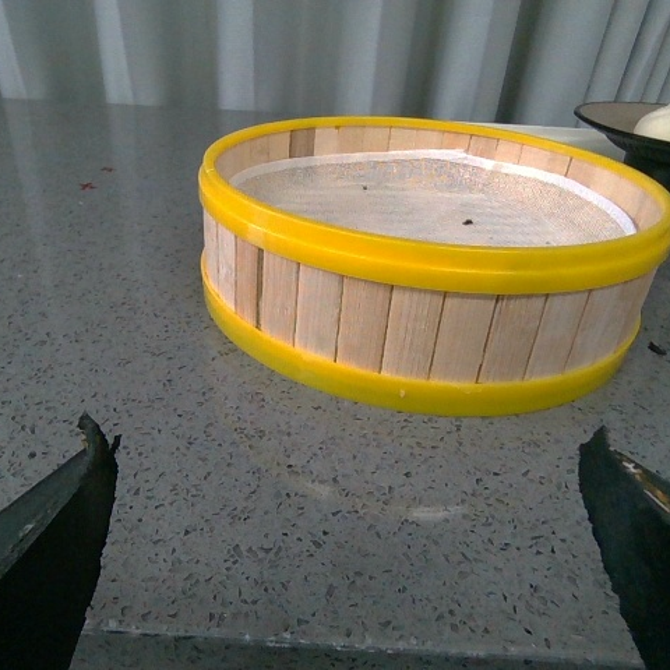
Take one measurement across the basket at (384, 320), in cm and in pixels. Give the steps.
True size ≈ 18.2 cm
Edge pixels: (204, 244), (648, 288)
Apparent size = sqrt((648 - 204)^2 + (288 - 244)^2) = 446 px
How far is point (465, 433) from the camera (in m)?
0.207
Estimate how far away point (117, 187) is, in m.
0.429
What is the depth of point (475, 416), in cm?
21.4
